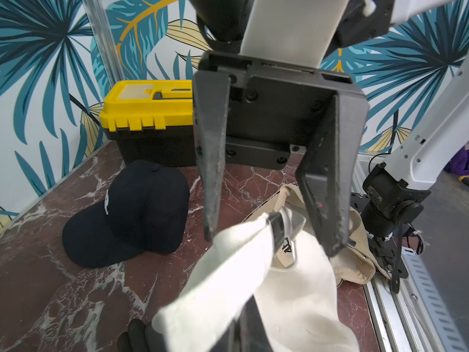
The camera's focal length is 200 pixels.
What would the black cap at (137,213) measure tip to tip, in cm?
around 24.6 cm
